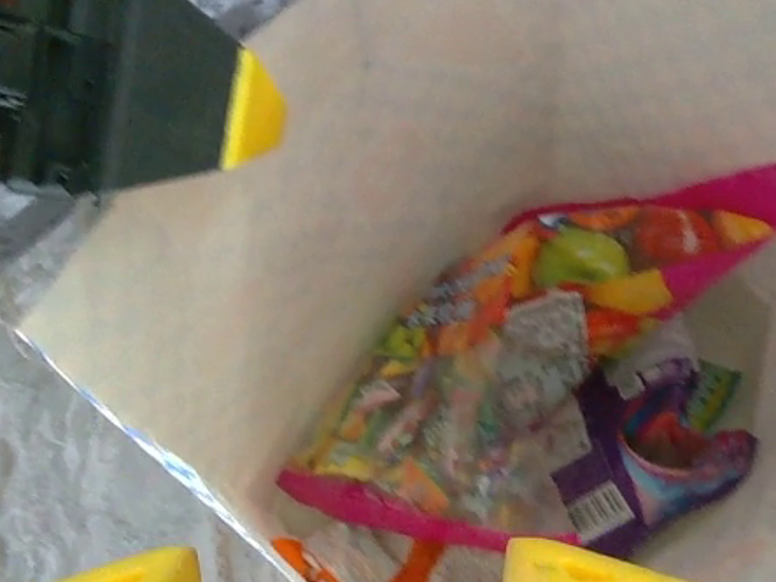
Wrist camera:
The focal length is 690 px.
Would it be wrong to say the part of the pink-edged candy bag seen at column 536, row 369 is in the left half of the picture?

yes

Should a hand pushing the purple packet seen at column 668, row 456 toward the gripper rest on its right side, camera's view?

yes

